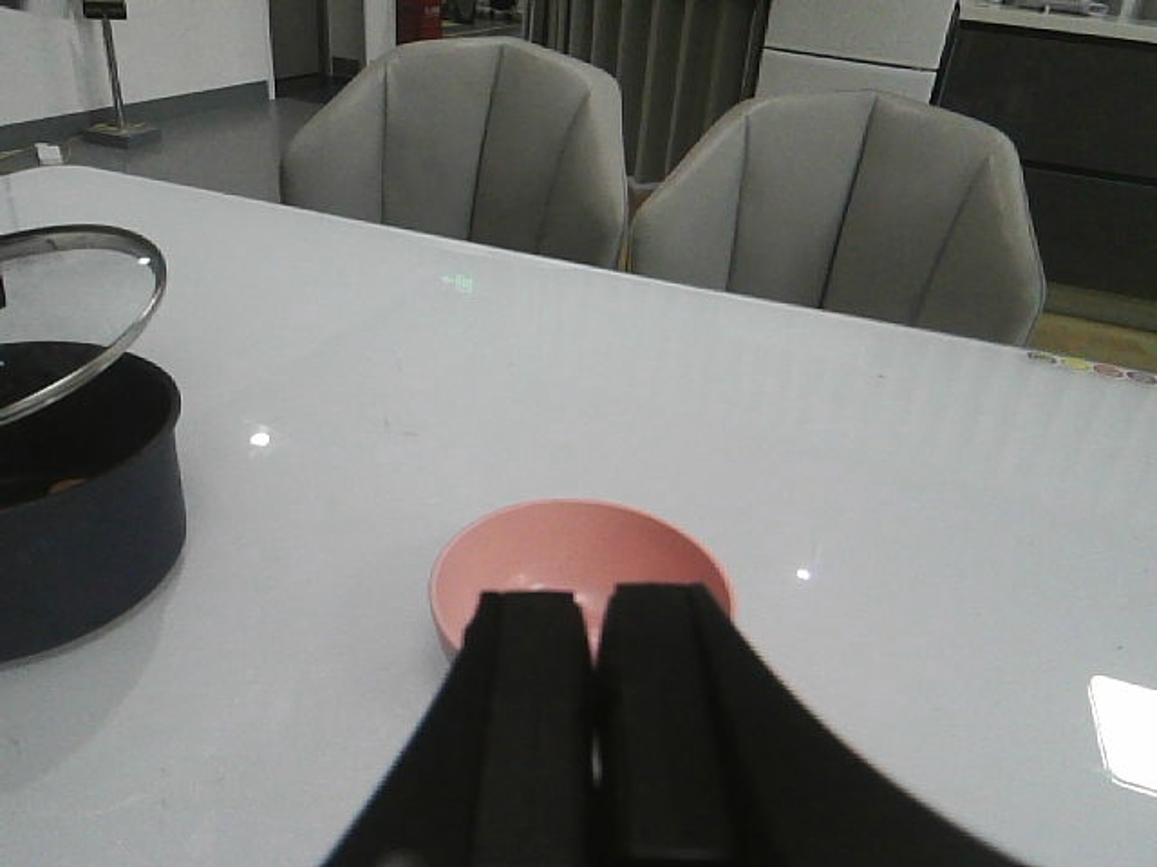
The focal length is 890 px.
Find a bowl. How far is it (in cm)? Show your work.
Location: (583, 569)
Edge pixels: (433, 574), (729, 581)
Size in pixels = sqrt((729 - 433)^2 + (581 - 574)^2) = 296 px
Real size: about 13.6 cm
Depth = focal length * real size / size in pixels = 890 * 13.6 / 296 = 40.9 cm
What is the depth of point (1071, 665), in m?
0.461
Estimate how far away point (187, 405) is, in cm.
61.8
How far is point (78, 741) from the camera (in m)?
0.371
